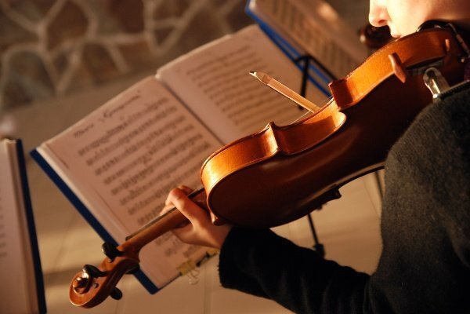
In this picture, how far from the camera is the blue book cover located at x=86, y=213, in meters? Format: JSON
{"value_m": 1.012}

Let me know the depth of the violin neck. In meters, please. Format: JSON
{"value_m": 0.944}

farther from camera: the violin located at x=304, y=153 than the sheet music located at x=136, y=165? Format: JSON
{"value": false}

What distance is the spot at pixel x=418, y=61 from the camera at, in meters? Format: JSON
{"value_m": 0.818}

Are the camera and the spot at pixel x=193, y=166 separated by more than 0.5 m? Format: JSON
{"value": true}

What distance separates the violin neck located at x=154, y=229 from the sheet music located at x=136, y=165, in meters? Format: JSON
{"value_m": 0.153}

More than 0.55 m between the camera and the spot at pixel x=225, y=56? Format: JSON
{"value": true}

